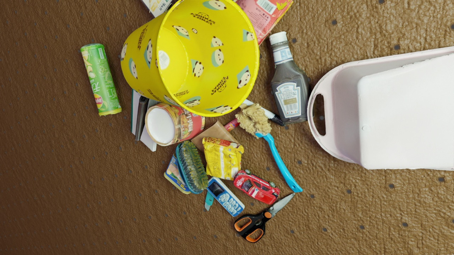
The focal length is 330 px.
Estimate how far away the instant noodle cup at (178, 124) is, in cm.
87.7
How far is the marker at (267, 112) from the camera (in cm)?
77.2
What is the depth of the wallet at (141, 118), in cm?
88.5
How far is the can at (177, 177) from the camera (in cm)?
94.6
